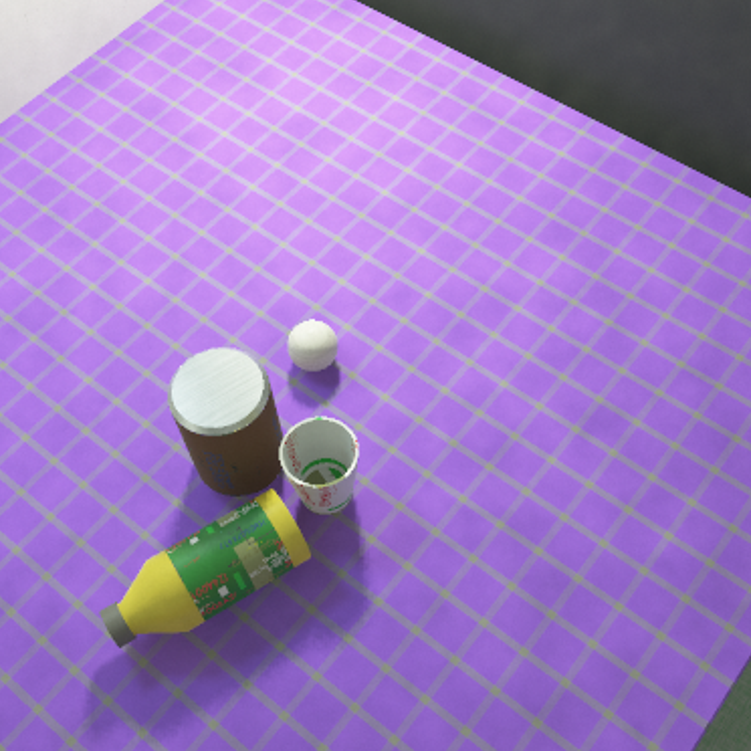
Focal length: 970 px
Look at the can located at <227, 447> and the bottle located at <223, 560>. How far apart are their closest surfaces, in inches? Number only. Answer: 0.7
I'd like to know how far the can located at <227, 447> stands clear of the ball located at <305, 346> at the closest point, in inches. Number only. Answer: 2.0
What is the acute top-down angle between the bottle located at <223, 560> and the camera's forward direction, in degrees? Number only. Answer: 61
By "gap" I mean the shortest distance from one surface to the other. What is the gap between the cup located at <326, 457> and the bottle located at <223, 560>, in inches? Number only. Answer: 0.5
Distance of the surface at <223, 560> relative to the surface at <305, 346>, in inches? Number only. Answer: 7.9
